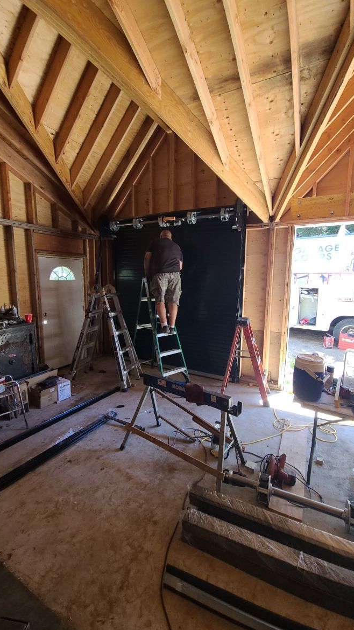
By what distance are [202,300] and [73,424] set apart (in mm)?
2643

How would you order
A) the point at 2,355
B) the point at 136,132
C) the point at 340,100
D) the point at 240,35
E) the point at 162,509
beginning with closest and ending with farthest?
the point at 240,35 < the point at 162,509 < the point at 340,100 < the point at 2,355 < the point at 136,132

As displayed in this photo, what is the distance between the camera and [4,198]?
3.76 meters

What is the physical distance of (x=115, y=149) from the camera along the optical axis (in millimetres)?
3949

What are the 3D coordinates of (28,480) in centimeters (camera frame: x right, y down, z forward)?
(-127, 142, 228)

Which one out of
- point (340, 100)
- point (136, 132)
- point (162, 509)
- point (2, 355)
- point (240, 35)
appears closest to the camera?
point (240, 35)

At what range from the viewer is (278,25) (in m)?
1.48

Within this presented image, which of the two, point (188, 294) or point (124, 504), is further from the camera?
point (188, 294)

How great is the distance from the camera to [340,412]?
1.96 m

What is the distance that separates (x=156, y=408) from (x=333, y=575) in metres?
1.96

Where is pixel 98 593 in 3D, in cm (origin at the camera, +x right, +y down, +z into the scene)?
(-44, 155, 149)

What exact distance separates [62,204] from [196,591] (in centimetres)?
502

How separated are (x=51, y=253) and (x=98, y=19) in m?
3.39

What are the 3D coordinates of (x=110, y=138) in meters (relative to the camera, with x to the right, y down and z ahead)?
(-1.00, -2.64, 3.95)

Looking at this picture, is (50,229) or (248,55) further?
(50,229)

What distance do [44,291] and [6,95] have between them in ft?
8.36

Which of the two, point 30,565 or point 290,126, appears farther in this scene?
point 290,126

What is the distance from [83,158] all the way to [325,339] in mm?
6220

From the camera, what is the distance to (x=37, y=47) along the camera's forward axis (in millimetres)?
2708

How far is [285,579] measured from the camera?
4.88ft

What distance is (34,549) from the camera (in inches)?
67.4

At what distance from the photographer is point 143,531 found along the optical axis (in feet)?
6.01

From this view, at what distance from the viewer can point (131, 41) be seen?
5.00 feet
